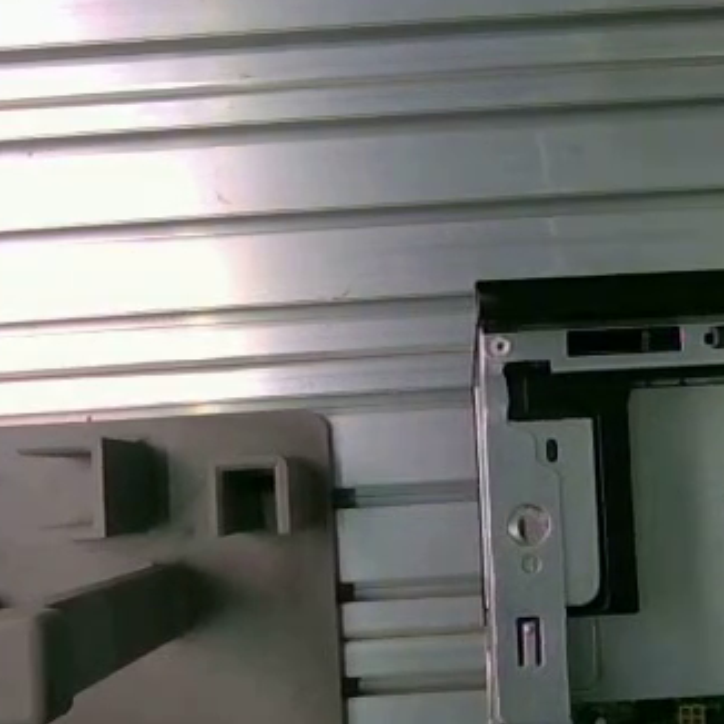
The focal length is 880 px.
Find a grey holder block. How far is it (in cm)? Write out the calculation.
Pixel: (121, 469)
Edge pixels: (89, 442), (102, 538)
Apparent size = sqrt((102 - 89)^2 + (538 - 442)^2) = 97 px
Real size: about 3.7 cm
Distance = focal length * real size / apparent size = 880 * 3.7 / 97 = 33.6 cm
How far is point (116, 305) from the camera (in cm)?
37.8
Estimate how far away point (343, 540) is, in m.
0.374
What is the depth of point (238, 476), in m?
0.344
